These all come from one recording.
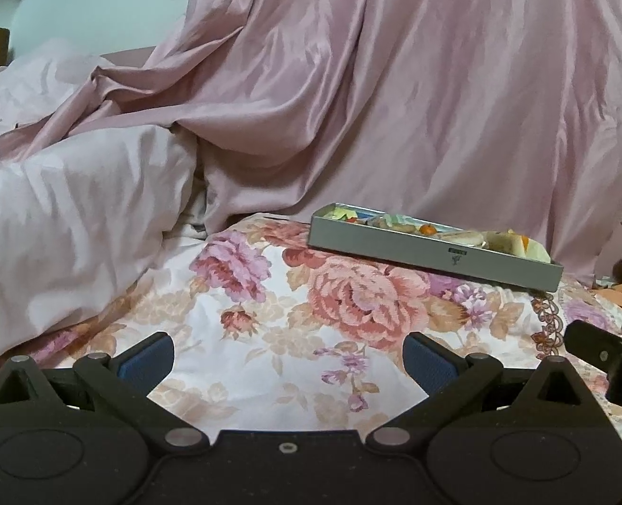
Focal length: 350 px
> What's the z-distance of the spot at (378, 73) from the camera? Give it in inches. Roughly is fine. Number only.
23
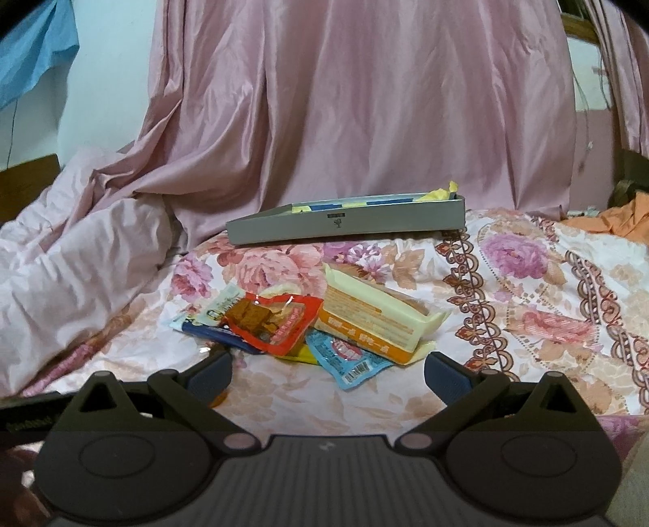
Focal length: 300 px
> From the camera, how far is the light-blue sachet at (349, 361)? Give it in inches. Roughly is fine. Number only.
11
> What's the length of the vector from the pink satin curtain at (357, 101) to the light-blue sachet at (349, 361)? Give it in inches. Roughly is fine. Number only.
23
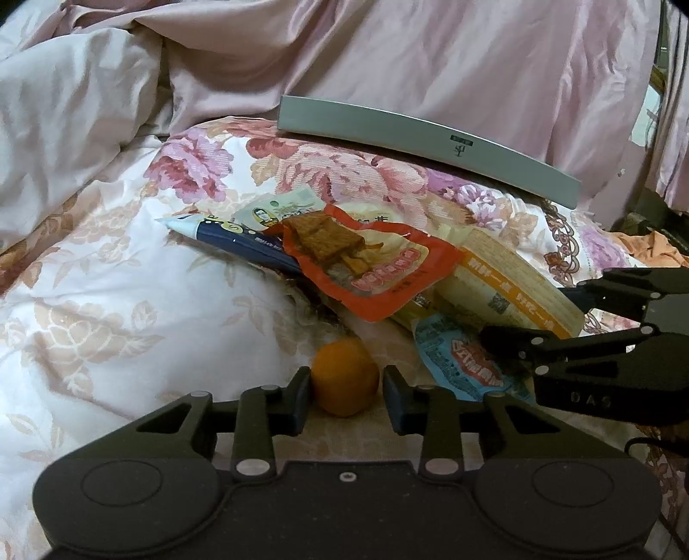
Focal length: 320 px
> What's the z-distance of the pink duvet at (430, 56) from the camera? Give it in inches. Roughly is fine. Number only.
18
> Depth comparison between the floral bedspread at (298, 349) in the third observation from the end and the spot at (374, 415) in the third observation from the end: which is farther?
floral bedspread at (298, 349) in the third observation from the end
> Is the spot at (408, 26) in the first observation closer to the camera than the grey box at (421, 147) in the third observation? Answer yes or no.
No.
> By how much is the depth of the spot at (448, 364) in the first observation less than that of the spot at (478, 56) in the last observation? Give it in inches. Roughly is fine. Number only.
13
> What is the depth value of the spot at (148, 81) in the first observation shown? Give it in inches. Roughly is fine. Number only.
19
